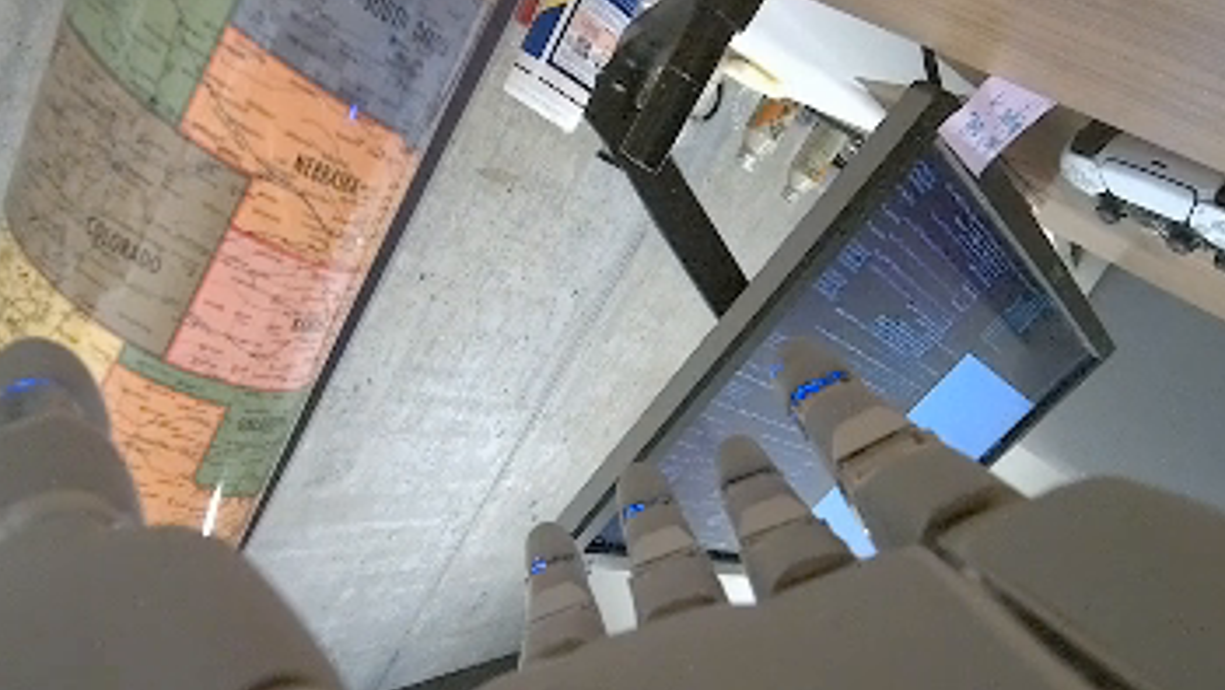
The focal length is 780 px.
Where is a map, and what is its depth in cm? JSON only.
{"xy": [120, 194], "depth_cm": 22.0}
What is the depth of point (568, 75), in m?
0.94
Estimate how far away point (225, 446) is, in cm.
26.4
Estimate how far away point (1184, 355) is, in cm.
114.5
